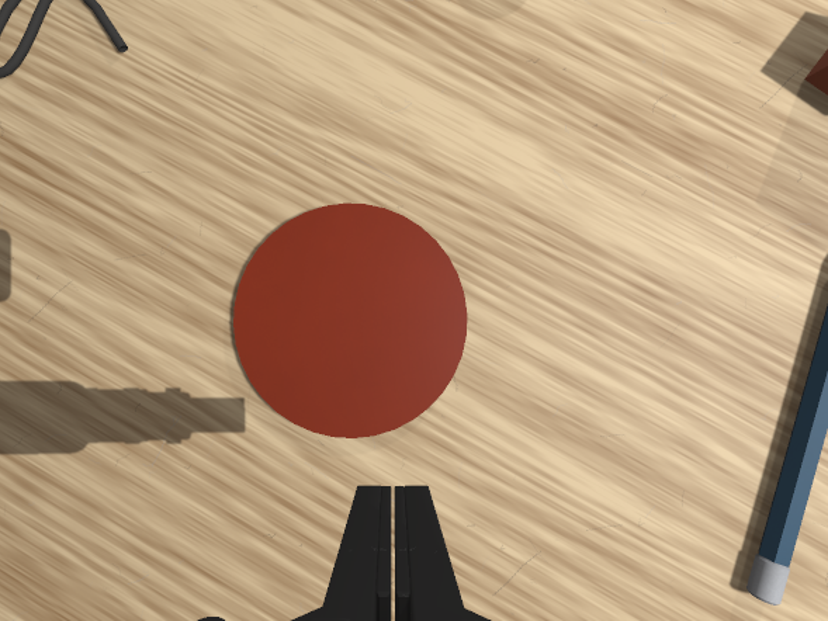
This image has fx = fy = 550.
how far ahead along the gripper direction is the coaster at 350,321
Answer: 9.4 centimeters
does the gripper need to shift right to line up with the point at 4,62
Write 1 for yes and 0 for no.
Answer: 0
Is the gripper going to be short of the pencil at 793,481 even after moving 13 centimeters in the direction it points? Write 1 for yes and 0 for no.
Answer: 0
I need to center on the coaster at 350,321. Shift left or right?
Answer: left
By how much should the gripper move forward to bring its tips level with the point at 30,505?
Answer: 9.9 centimeters
Which ways, and how much each, should the gripper shift so its fingertips land on the point at 6,329?
Answer: 16.1 centimeters to the left, 3.3 centimeters up, 10.2 centimeters forward
Sideways move to line up with the pencil at 793,481, please.
Answer: 14.7 centimeters to the right
What lateral offset separates the point at 30,505 from the gripper's fingertips?
Answer: 14.9 centimeters to the left
